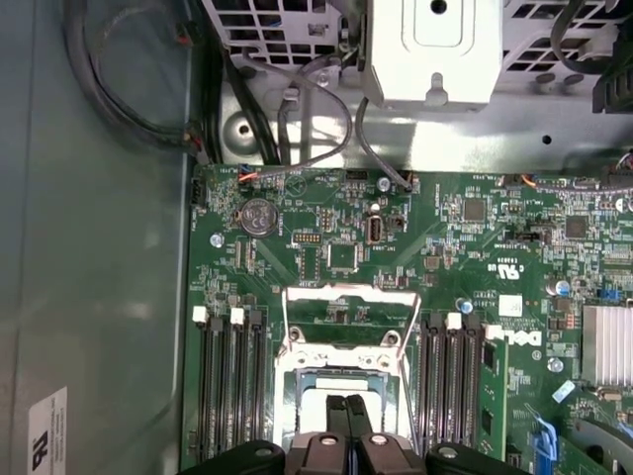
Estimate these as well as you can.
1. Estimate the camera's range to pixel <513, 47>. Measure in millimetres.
203 millimetres
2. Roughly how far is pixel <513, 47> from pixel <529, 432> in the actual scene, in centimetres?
21.1 centimetres
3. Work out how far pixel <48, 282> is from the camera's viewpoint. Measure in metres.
0.116 metres
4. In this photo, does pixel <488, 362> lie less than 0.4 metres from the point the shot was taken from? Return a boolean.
True
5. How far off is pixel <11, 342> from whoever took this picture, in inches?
4.0 inches
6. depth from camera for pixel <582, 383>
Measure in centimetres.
21.8 centimetres
